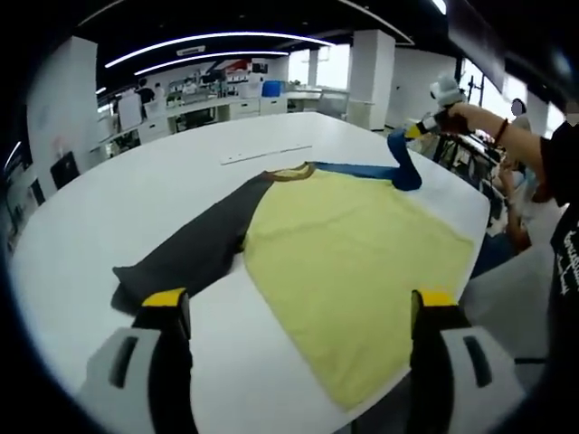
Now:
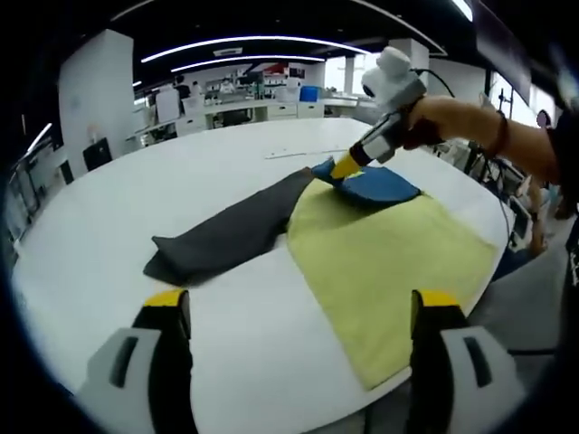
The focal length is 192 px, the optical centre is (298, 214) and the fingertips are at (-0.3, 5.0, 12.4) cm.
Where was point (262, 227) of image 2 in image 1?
[219, 245]
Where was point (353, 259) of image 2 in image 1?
[318, 271]
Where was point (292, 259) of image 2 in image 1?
[251, 281]
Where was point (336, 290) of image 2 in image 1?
[301, 310]
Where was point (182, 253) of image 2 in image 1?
[143, 283]
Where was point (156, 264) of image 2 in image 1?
[120, 297]
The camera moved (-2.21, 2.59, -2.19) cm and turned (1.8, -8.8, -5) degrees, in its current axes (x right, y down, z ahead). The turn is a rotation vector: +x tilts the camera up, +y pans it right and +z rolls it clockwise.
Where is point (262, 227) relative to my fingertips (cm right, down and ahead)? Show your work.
In image 1: (219, 245)
Lens distortion: too large to triangulate
Estimated depth ≈ 30.1 cm
Right of the camera = (x − centre x) × depth / focal length = (262 − 298) × 30.1 / 192 = -5.6 cm
Down from the camera = (y − centre y) × depth / focal length = (227 − 214) × 30.1 / 192 = 2.0 cm
From the fingertips = (right, down, depth) − fingertips = (-5.6, 2.0, 30.1) − (-0.3, 5.0, 12.4) = (-5.3, -3.0, 17.7) cm
Between the fingers? no
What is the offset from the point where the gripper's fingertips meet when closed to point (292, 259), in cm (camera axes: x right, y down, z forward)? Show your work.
In image 1: (251, 281)
Lens distortion: too large to triangulate
Estimated depth ≈ 25.6 cm
Right of the camera ≈ -0.8 cm
Down from the camera ≈ 6.2 cm
From the fingertips = (right, down, depth) − fingertips = (-0.8, 6.2, 25.6) − (-0.3, 5.0, 12.4) = (-0.5, 1.2, 13.2) cm
Between the fingers? no
